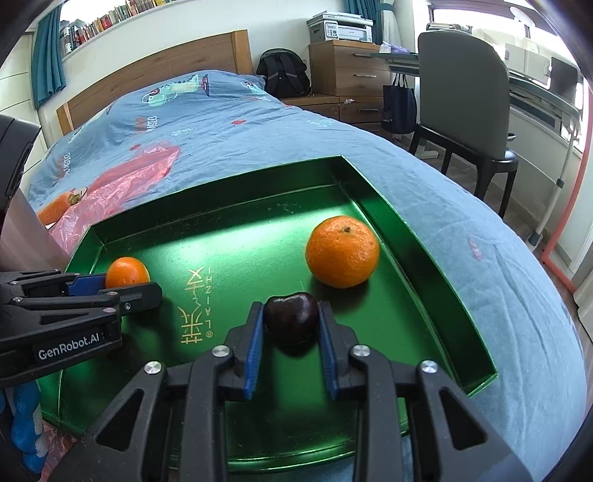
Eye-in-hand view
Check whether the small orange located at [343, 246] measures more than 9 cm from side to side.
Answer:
no
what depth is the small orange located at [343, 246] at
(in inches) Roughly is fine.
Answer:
5 in
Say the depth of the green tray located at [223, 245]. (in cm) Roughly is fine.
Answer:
18 cm
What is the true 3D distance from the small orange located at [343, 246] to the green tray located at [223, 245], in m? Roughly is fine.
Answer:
0.10 m
